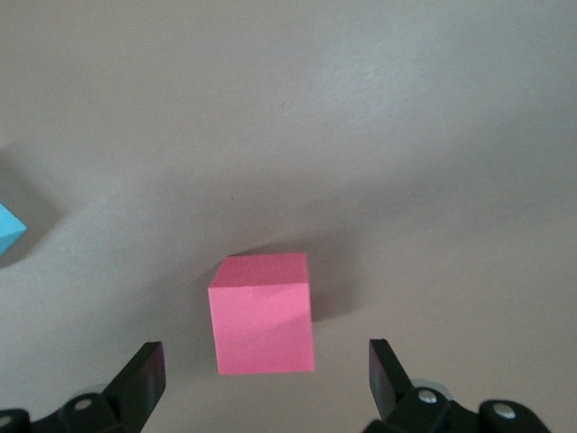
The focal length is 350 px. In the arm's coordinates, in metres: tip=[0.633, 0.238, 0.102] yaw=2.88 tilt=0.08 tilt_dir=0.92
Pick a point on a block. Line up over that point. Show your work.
Block: at (259, 293)
Going straight down, the gripper lands at: (274, 303)
Gap right in the image ≈ -0.009 m
Gap up in the image ≈ 0.006 m
Image right, in the arm's axes = (cos(yaw), sin(yaw)) = (cos(2.88), sin(2.88)) = (-0.966, 0.259)
Image up, in the arm's axes = (-sin(yaw), cos(yaw)) = (-0.259, -0.966)
Move = gap right * image right + gap up * image up = -0.009 * (-0.966, 0.259) + 0.006 * (-0.259, -0.966) = (0.007, -0.008) m
New position = tip + move = (0.633, 0.238) + (0.007, -0.008) = (0.640, 0.230) m
Length of the move = sqrt(0.007^2 + (-0.008)^2) = 0.011 m
Lined up already (within 0.02 m)? 0.011 < 0.02, so yes
